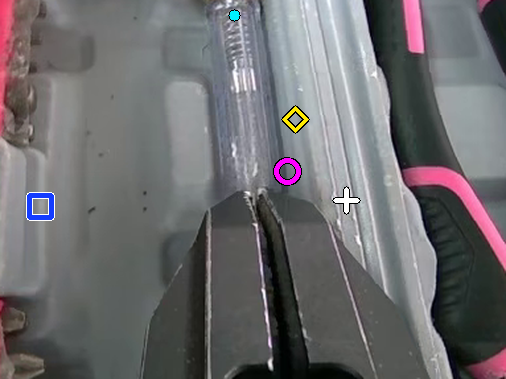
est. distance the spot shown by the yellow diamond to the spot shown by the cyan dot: 30 mm
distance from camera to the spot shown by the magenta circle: 109 mm
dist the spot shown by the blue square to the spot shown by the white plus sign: 60 mm
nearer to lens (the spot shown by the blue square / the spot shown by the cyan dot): the spot shown by the blue square
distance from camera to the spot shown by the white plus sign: 105 mm
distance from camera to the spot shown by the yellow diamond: 111 mm
